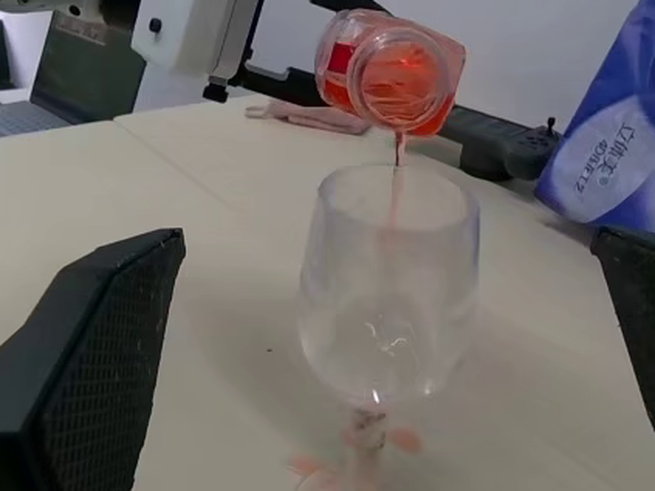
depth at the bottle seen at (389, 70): 25.2cm
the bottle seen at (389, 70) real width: 4.5cm
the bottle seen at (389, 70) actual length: 6.4cm
